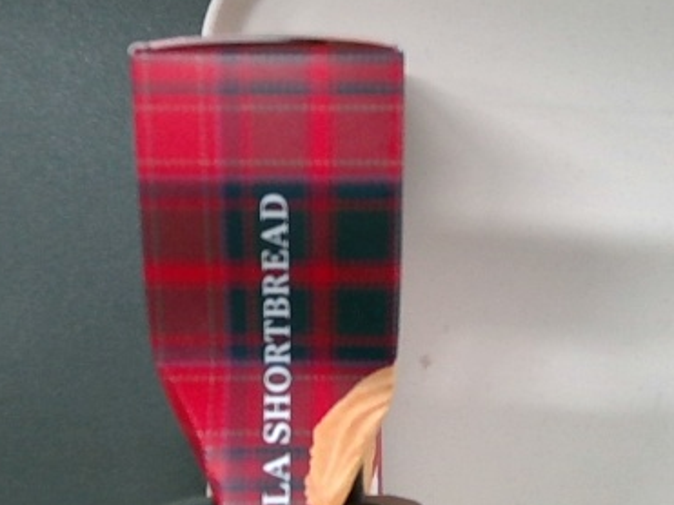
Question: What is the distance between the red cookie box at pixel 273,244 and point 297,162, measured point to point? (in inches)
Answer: 0.5 in.

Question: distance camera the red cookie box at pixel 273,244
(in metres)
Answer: 0.105 m.

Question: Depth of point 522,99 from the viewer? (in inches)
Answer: 8.8 in.

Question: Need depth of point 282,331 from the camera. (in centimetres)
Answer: 10.8 cm.

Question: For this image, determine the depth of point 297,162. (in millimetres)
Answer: 102 mm.

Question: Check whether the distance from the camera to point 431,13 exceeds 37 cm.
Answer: No.

